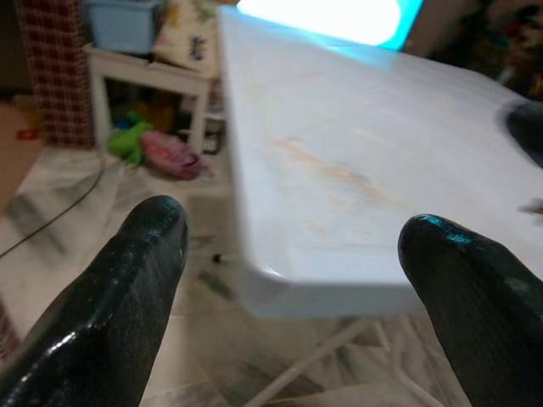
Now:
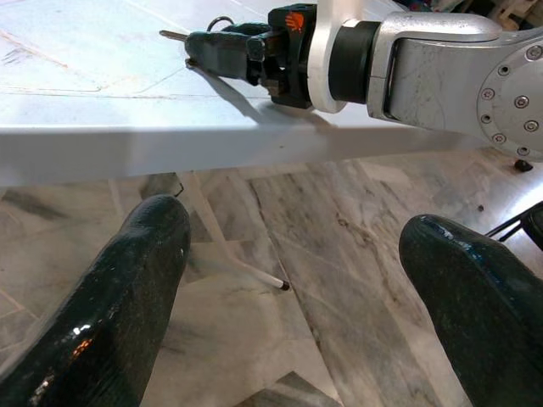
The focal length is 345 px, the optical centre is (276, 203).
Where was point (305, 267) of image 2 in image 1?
[466, 394]
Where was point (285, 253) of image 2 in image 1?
[442, 372]
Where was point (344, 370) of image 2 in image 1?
out of view
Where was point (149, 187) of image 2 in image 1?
hidden
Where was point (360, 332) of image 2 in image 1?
out of view
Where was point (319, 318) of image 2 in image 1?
out of view
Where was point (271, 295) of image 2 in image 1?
out of view
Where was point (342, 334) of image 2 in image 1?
out of view
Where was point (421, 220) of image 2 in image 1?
on the gripper
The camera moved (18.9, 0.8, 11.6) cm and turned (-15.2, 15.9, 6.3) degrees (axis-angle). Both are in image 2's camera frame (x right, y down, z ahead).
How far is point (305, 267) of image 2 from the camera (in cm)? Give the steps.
In image 1: (466, 394)
Lens distortion: small
With the camera's turn undone = (466, 394) rotated by (15.2, -15.9, -6.3) degrees = (356, 262)
Disparity in x = 356 - 305 = 51 px
Pixels from centre = 356 - 276 = 80 px
Depth = (focal length * move right - pixels from centre * move ahead) / disparity = (345 * 18.9 - 80 * 11.6) / 51 = (6520.5 - 928) / 51 = 5592.5 / 51 = 109.7 cm
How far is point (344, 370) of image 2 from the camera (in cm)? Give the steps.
In image 1: out of view, so can't triangulate
Estimated depth ~ 94.3 cm
